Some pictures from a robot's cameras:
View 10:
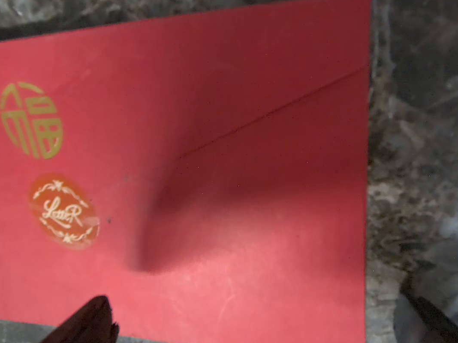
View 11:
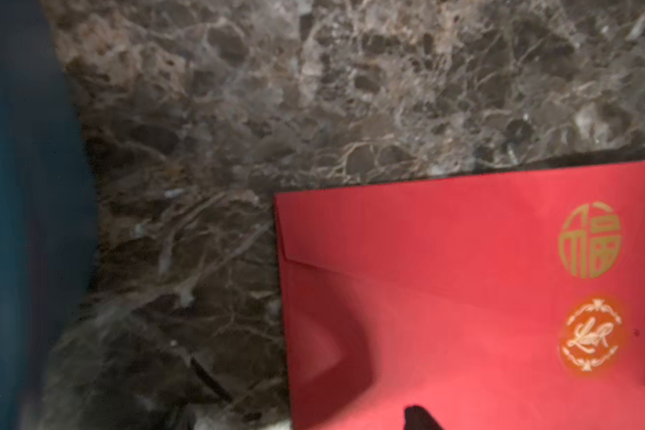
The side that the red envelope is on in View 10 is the left.
